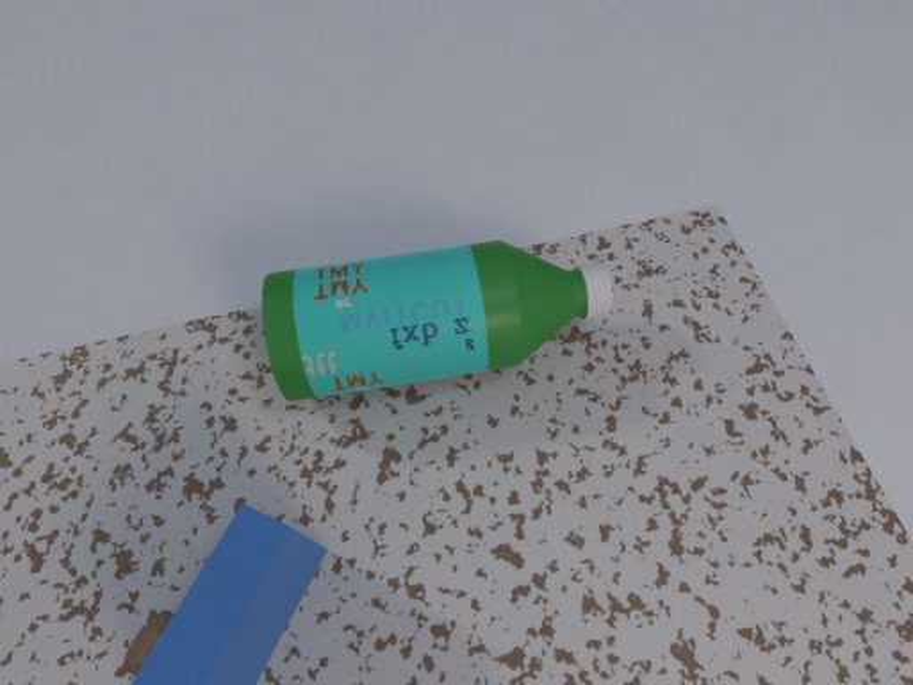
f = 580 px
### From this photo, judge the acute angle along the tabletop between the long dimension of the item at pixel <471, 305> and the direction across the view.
10 deg

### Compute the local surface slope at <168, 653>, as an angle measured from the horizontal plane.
0 deg

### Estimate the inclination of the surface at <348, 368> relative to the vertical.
25 deg

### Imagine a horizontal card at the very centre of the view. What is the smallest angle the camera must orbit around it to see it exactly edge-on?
64 deg

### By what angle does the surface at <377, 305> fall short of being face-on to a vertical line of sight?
15 deg

